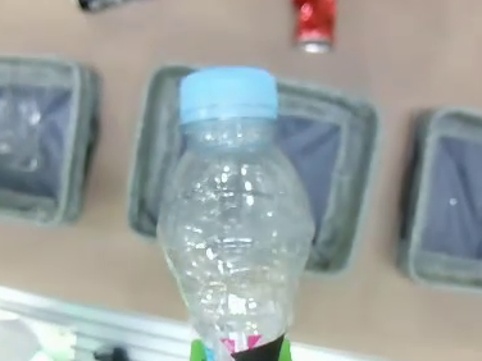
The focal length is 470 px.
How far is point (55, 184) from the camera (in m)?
0.651
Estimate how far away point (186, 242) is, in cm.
13.5
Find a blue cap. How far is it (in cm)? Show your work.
Location: (231, 95)
Edges: (179, 96), (277, 93)
Size in pixels = √((277 − 179)² + (96 − 93)²) = 98 px
Physical size ≈ 3.0 cm
Depth = focal length × physical size / size in pixels = 470 × 3.0 / 98 = 14.4 cm
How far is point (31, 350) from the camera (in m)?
0.826
